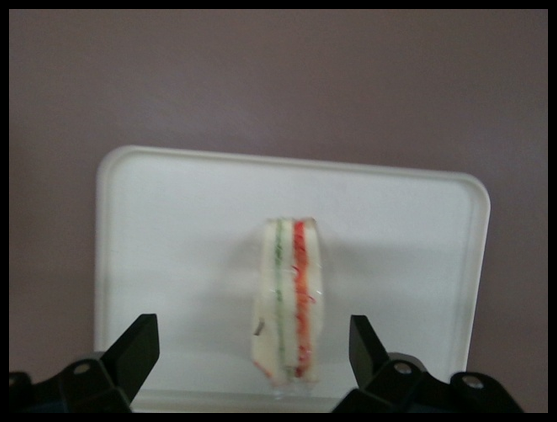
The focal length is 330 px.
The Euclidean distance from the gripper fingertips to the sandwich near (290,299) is 4.4 in.
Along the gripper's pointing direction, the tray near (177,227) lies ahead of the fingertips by 6.3 in.
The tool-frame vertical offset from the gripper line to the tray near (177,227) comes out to 0.6 in up.
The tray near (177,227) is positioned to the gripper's left.
